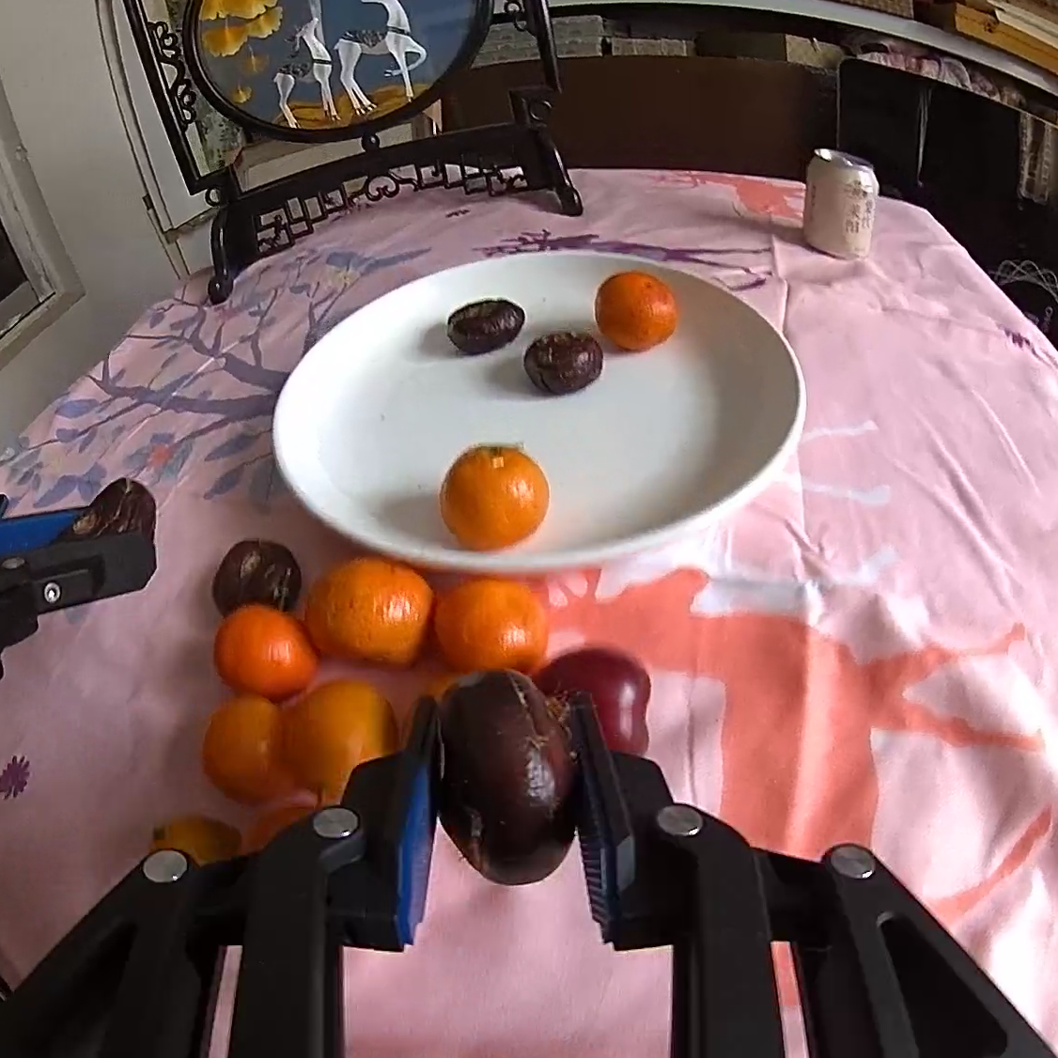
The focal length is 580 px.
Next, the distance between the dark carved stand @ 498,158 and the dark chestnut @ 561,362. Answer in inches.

about 15.9 inches

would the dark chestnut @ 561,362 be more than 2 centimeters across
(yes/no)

yes

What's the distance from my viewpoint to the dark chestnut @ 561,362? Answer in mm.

about 267 millimeters

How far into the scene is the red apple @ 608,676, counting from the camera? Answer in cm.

about 15.5 centimeters

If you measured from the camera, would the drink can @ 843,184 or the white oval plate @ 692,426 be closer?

the white oval plate

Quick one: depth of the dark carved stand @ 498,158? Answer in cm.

about 49.7 centimeters

